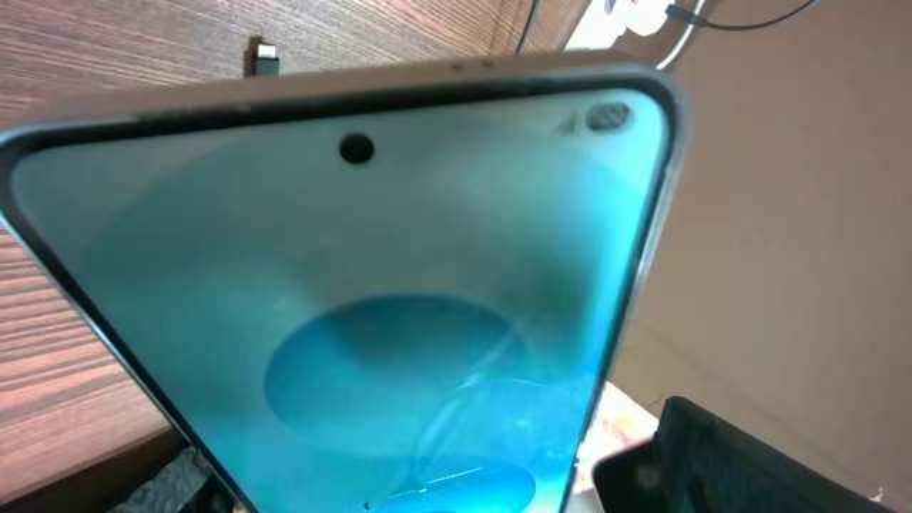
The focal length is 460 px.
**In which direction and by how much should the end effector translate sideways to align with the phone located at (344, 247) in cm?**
left by 1.3cm

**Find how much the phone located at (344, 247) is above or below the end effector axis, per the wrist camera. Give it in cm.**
up by 4.8cm

